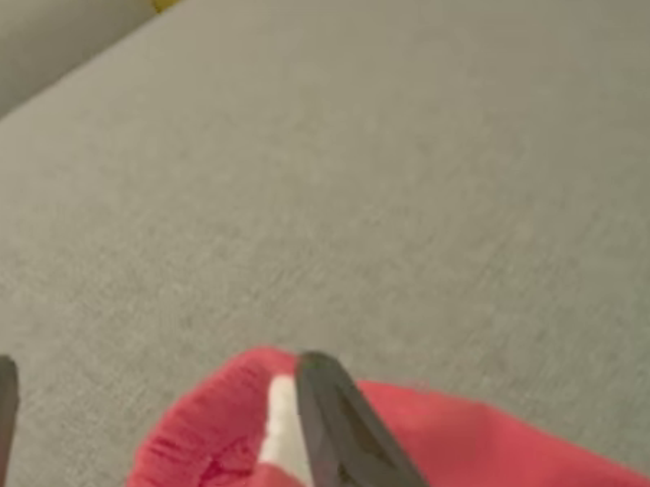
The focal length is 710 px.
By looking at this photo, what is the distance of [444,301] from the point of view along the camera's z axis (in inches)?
9.15

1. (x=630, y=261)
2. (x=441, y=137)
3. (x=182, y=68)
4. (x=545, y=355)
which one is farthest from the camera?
(x=182, y=68)

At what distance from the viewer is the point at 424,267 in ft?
0.80

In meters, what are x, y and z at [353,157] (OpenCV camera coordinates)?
(0.010, -0.033, 0.289)

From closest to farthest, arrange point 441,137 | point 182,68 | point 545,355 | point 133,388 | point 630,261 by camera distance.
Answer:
point 133,388, point 545,355, point 630,261, point 441,137, point 182,68

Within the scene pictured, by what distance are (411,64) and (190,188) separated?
0.440ft

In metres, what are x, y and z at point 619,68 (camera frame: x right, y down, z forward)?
(0.127, -0.077, 0.360)

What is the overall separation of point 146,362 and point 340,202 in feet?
0.32

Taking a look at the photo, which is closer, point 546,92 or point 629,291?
point 629,291

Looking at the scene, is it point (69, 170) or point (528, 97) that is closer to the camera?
point (69, 170)

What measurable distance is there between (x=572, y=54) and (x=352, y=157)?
138 millimetres

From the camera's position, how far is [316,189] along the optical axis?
0.27 meters

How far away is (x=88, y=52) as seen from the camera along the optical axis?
49.9cm

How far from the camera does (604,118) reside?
32.4 centimetres

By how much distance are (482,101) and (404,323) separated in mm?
138

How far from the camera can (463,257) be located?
9.80 inches

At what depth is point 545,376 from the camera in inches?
8.46

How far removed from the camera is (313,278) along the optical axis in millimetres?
235

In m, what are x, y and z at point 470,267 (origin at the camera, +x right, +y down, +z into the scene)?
(0.045, 0.008, 0.246)

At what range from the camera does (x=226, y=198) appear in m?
0.27

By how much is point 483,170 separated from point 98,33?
0.34 m

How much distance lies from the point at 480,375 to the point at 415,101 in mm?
149

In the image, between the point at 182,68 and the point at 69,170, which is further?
the point at 182,68
